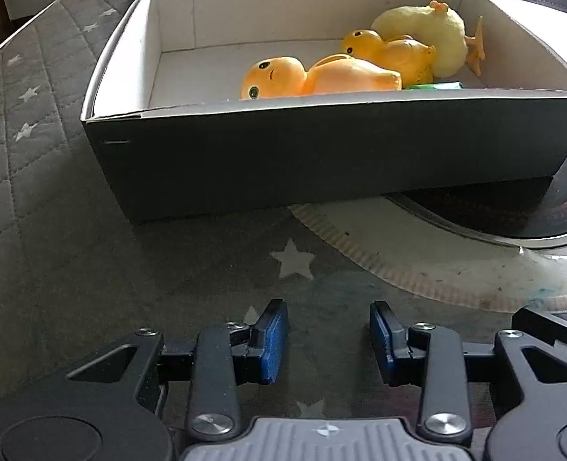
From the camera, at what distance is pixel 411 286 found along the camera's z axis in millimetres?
180

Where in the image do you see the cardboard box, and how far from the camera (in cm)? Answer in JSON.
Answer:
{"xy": [327, 152], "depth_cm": 17.9}

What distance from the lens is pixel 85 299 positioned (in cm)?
18.1

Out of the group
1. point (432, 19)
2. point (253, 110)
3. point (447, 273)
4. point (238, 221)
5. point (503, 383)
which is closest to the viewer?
point (503, 383)

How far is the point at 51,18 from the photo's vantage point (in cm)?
44.1

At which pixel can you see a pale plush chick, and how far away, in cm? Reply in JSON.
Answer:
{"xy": [426, 34], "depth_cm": 25.7}

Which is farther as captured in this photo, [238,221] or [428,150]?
[238,221]

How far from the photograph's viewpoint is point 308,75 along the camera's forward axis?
0.690 ft

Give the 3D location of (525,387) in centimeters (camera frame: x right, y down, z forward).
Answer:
(4.7, 3.2, 6.4)

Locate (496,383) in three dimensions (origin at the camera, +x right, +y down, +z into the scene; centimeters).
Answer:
(5.1, 3.8, 8.2)

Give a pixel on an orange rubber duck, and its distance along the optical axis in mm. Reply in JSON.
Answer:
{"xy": [316, 79], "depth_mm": 205}

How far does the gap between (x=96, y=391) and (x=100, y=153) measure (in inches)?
4.75

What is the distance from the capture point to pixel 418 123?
0.169m

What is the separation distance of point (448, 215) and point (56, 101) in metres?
0.323

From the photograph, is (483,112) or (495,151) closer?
(483,112)

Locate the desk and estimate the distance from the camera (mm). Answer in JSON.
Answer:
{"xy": [5, 184], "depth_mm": 235}

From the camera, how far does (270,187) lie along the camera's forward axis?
19.5 centimetres

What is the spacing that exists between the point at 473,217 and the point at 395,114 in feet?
0.276

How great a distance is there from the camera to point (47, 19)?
0.441 m

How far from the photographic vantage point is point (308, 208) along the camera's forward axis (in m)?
0.212

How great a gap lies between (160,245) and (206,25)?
19.8cm
